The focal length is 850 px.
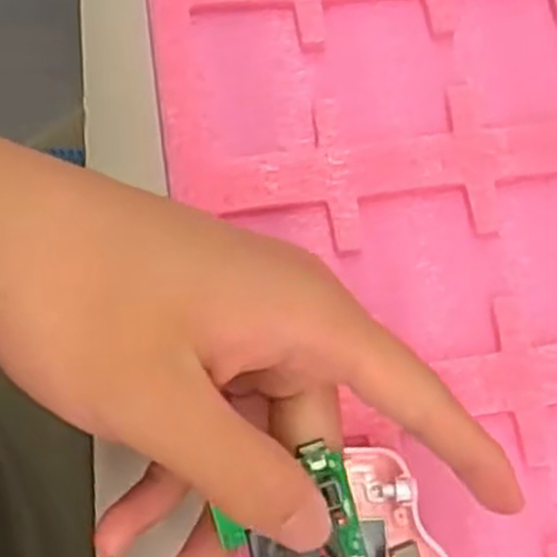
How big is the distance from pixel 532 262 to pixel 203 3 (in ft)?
0.534

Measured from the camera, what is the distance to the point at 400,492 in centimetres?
27.4

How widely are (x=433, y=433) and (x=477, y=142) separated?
0.434 ft

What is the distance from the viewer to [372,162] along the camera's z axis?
0.317 metres

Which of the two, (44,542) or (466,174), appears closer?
(466,174)

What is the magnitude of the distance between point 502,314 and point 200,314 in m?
0.139

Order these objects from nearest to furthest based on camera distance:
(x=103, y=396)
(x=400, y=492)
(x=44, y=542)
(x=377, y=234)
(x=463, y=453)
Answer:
(x=103, y=396)
(x=463, y=453)
(x=400, y=492)
(x=377, y=234)
(x=44, y=542)

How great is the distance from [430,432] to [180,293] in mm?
82

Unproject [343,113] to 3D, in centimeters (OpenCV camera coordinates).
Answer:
(2.5, -6.4, 32.3)

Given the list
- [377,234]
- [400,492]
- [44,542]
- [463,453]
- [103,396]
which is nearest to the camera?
[103,396]

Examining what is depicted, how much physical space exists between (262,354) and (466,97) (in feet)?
0.534

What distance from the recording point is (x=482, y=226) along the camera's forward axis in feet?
1.034

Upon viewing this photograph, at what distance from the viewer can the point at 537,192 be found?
318mm

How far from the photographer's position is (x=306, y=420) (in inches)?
9.64

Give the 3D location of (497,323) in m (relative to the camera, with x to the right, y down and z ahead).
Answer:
(0.080, 0.016, 0.304)

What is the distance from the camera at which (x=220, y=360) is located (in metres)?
0.217

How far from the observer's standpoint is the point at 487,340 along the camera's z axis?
302 millimetres

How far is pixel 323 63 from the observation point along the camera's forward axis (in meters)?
0.331

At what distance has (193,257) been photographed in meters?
0.213

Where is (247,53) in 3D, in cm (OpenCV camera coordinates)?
(-1.2, -8.9, 33.2)

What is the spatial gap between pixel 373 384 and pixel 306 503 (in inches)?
1.41

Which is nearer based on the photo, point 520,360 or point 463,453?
point 463,453

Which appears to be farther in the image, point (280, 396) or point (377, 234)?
point (377, 234)
